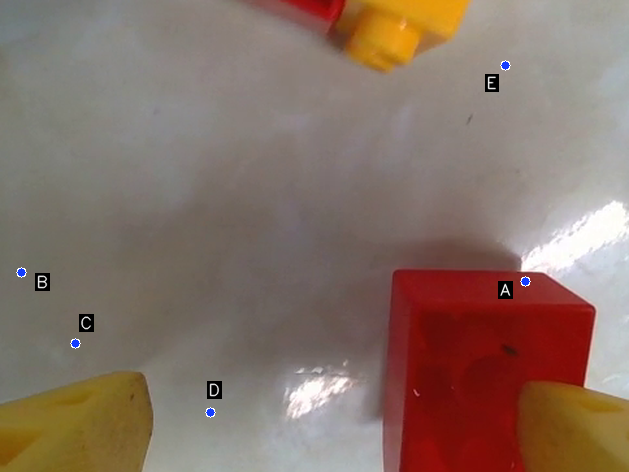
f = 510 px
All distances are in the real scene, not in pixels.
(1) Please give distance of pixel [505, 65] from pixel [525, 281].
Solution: Roughly 1.7 inches in a straight line.
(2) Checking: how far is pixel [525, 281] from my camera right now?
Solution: It's 3.9 inches away.
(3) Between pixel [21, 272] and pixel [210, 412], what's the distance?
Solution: About 1.9 inches, straight-line.
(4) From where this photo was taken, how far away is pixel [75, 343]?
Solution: 4.3 inches.
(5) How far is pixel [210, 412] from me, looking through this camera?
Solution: Roughly 4.5 inches.
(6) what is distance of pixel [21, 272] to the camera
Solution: Its depth is about 4.1 inches.
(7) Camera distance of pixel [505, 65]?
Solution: About 3.8 inches from the camera.
